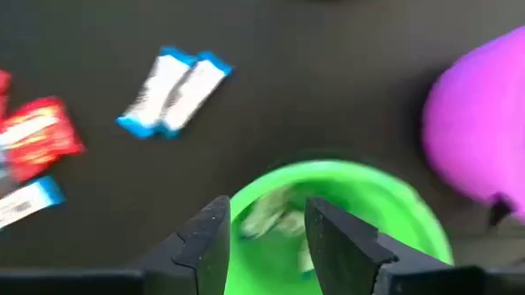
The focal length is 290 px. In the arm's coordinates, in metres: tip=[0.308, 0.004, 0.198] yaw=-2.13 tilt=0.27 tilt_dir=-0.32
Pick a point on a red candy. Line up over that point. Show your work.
Red candy: pixel (39, 138)
Spot straight below the gripper: (269, 176)
Gap right in the image ≈ -0.242 m
Gap up in the image ≈ 0.019 m
Image right, in the arm's axes = (cos(yaw), sin(yaw)) = (cos(-2.13), sin(-2.13)) = (-0.531, -0.848)
Image up, in the arm's axes = (-sin(yaw), cos(yaw)) = (0.848, -0.531)
Move = gap right × image right + gap up × image up = -0.242 × (-0.531, -0.848) + 0.019 × (0.848, -0.531) = (0.145, 0.195) m
Goal = tip + move = (0.308, 0.004) + (0.145, 0.195) = (0.453, 0.199) m
Distance to move = √(0.145² + 0.195²) = 0.243 m
Lined up before the move (within 0.02 m)? 0.243 ≥ 0.02, so no
